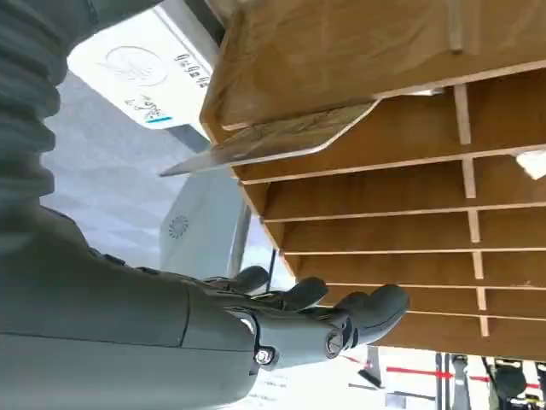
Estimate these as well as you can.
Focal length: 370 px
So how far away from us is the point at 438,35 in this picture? 122mm
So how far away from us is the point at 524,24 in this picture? 107mm
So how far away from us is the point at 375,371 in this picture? 3187mm
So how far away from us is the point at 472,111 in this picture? 133mm
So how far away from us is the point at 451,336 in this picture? 211mm
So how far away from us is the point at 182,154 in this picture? 1973mm
